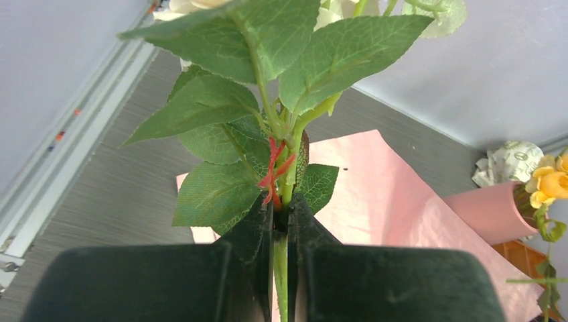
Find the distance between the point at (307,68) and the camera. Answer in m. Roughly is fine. 0.10 meters
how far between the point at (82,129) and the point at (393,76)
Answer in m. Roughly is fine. 0.74 meters
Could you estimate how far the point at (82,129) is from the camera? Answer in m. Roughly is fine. 0.53 meters
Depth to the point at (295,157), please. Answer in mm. 121 millimeters
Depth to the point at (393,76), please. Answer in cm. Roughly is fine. 79 centimeters
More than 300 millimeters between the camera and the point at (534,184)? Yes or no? Yes
